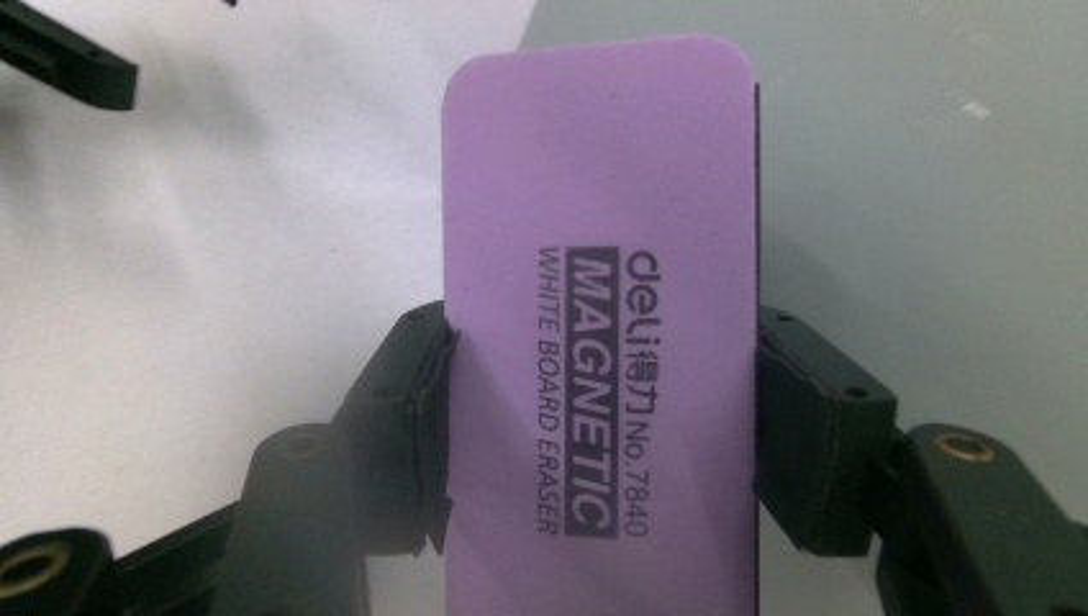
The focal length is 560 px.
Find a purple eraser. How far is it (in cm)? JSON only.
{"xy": [599, 150], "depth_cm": 8.0}
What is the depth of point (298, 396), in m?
0.205
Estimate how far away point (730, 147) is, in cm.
7.7
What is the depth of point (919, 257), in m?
0.113
